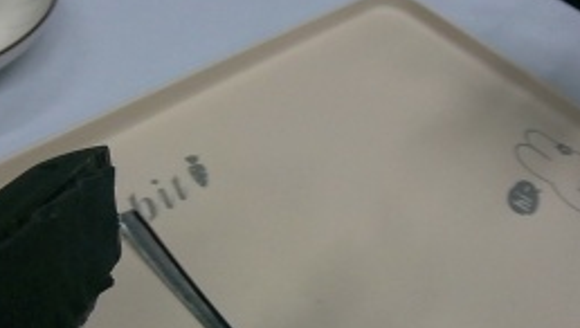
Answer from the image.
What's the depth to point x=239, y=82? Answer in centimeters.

29.1

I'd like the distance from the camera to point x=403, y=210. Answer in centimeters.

26.0

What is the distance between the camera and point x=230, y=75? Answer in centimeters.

28.9

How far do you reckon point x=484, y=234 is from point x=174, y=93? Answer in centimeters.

18.4

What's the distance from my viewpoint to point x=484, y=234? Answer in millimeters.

262

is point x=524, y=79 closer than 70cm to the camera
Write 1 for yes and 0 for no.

1

